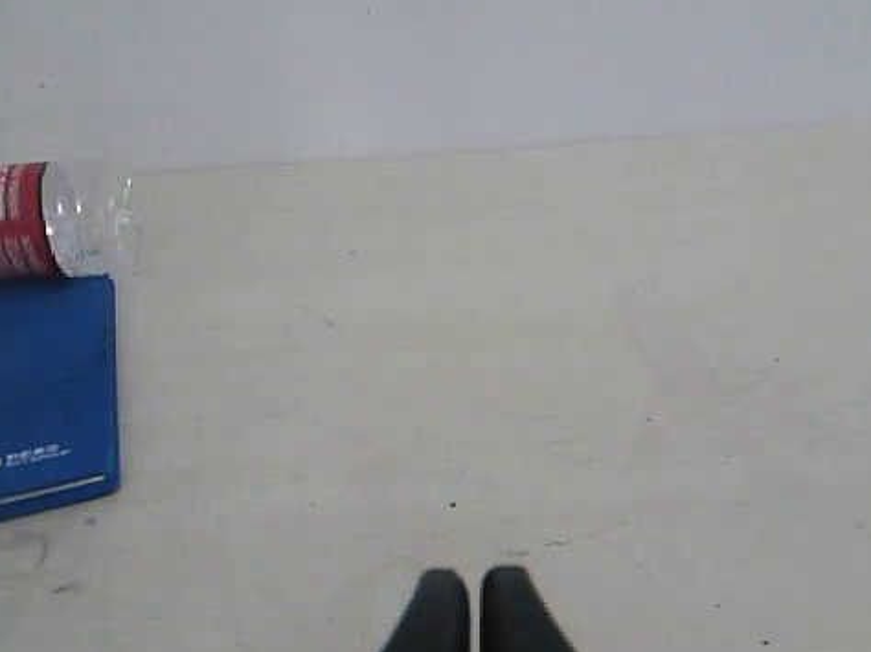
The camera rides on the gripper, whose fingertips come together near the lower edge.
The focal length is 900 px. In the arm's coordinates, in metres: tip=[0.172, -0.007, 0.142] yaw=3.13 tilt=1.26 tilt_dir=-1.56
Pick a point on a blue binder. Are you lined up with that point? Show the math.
Blue binder: pixel (4, 366)
Going straight down, the gripper lands: below the image
Error right in the image ≈ -0.232 m
Error up in the image ≈ 0.273 m
Image right, in the arm's axes = (cos(yaw), sin(yaw)) = (cos(3.13), sin(3.13)) = (-1.000, 0.012)
Image up, in the arm's axes = (-sin(yaw), cos(yaw)) = (-0.012, -1.000)
Move = error right * image right + error up * image up = -0.232 * (-1.000, 0.012) + 0.273 * (-0.012, -1.000) = (0.229, -0.276) m
Goal = tip + move = (0.172, -0.007) + (0.229, -0.276) = (0.401, -0.283) m
Length of the move = sqrt(0.229^2 + (-0.276)^2) = 0.359 m
Lined up (within 0.02 m)? 0.359 >= 0.02, so no
